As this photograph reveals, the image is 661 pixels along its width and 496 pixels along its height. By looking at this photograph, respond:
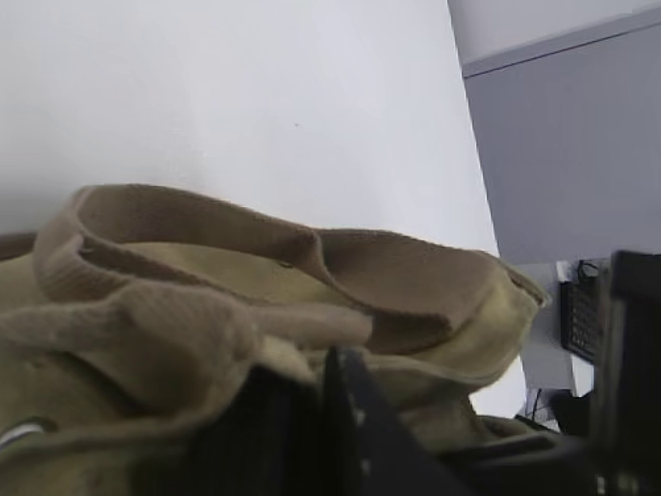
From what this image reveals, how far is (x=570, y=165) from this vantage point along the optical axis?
0.93 meters

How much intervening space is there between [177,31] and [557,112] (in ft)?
2.35

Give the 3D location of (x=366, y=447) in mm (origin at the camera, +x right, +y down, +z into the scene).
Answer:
(4, 25, 83)

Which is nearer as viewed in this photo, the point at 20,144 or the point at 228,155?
the point at 20,144

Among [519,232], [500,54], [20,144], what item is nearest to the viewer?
[20,144]

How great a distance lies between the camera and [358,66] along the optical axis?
0.44 m

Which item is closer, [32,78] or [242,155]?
[32,78]

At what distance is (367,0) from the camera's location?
453 mm

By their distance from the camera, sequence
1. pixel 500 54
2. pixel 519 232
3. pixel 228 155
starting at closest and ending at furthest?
pixel 228 155 → pixel 500 54 → pixel 519 232

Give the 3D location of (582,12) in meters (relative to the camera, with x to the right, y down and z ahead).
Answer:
(0.241, -0.227, 0.633)

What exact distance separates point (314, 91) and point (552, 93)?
23.33 inches

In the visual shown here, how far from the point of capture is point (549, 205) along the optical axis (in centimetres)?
96.5

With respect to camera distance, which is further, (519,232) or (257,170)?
(519,232)

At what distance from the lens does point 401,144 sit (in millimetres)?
488

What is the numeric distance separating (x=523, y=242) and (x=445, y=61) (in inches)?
19.76

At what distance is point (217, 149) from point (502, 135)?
70.6 cm

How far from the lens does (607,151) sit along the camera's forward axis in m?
0.90

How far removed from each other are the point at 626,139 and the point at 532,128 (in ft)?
0.39

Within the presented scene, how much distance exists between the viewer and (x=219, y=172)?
1.033 ft

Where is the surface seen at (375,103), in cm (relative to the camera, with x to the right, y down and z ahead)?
(3.2, -10.3, 45.8)

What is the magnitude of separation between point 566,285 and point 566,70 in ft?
1.36

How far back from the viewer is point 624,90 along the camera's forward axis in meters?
0.85

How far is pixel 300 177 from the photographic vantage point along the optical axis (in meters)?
0.37
